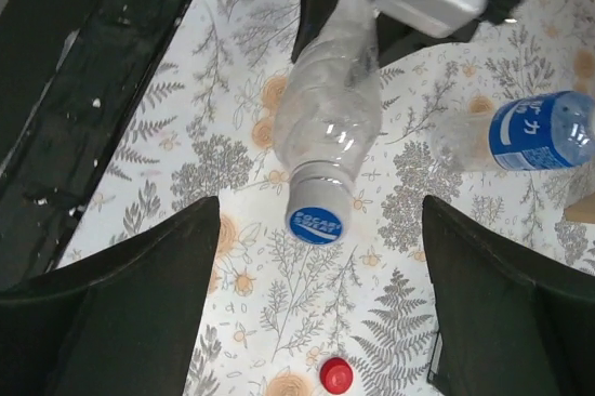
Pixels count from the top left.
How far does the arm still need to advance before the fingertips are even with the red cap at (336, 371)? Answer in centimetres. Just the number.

1.9

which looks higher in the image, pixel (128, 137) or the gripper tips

Pixel (128, 137)

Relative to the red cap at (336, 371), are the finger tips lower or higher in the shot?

Higher

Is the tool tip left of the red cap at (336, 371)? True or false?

True

